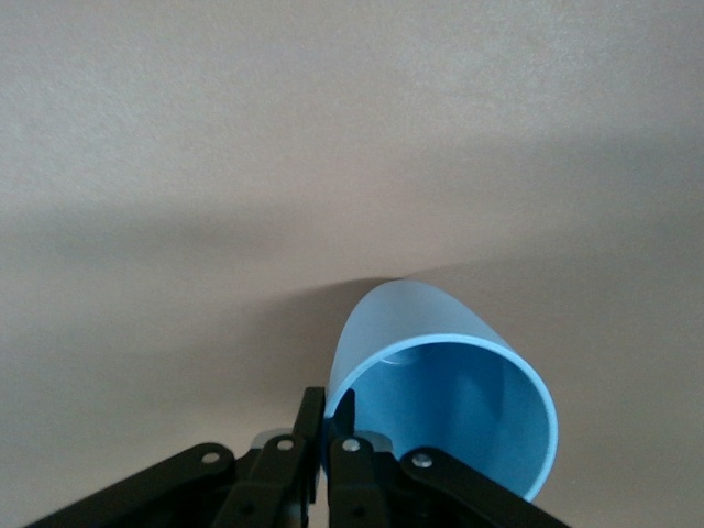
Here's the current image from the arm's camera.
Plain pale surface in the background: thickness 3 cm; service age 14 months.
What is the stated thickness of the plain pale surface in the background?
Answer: The stated thickness of the surface is 3 cm.
Work out how far the point at (157, 74) is from the camera's viewpoint. In centimetres, please.
Answer: Approximately 20.1 cm.
How far from the point at (1, 167) is the light-blue cup at (440, 408), in centimetres?
Answer: Around 24.5 cm, point to point.
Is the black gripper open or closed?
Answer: The gripper is closed.
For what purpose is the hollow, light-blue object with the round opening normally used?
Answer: Holding drinks
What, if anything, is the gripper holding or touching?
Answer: A light-blue cup
quick q: the light-blue cup at (440, 408) under 40 cm from the cam? Write 1 for yes and 0 for no.
Answer: 1
